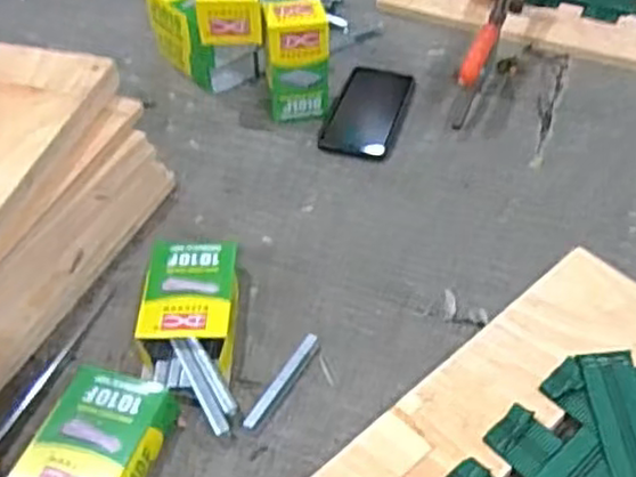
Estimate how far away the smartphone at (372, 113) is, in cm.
90.2
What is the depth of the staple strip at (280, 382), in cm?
64.0
